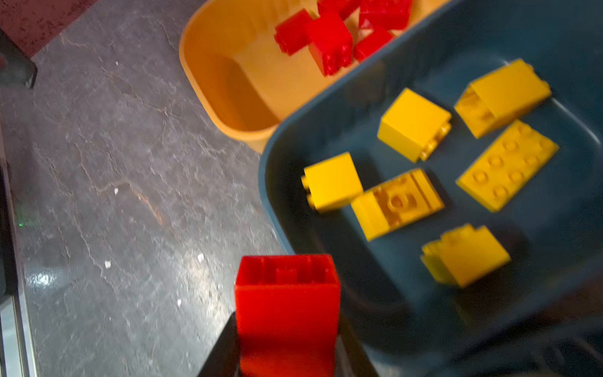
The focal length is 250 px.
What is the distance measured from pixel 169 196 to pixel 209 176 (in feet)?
0.170

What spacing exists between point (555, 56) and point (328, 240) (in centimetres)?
21.3

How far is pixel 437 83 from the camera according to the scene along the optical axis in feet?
0.772

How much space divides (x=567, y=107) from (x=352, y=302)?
0.218 metres

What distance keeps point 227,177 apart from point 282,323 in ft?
0.673

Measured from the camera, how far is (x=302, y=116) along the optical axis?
0.609ft

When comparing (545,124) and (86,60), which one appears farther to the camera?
(86,60)

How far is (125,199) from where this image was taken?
279 mm

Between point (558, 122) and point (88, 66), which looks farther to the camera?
point (88, 66)

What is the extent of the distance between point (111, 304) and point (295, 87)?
0.290m

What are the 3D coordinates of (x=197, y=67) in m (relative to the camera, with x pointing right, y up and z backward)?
(-0.105, 0.113, -0.241)

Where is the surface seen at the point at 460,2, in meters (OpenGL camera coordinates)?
(0.109, 0.121, -0.182)

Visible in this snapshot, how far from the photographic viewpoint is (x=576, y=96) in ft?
0.667

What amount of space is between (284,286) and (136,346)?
249 mm

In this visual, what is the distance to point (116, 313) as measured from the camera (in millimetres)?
244

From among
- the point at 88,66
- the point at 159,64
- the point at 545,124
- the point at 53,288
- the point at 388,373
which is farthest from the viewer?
the point at 88,66

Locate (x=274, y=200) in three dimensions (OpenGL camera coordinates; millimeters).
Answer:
(-20, -8, -181)

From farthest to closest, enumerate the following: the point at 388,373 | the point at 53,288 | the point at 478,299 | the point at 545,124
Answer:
the point at 53,288, the point at 545,124, the point at 388,373, the point at 478,299

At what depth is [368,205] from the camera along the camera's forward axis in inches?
7.92

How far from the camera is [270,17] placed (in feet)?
0.919

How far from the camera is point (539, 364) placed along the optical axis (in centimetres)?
17.6

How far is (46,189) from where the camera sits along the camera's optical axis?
308 millimetres

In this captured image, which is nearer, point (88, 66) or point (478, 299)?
point (478, 299)
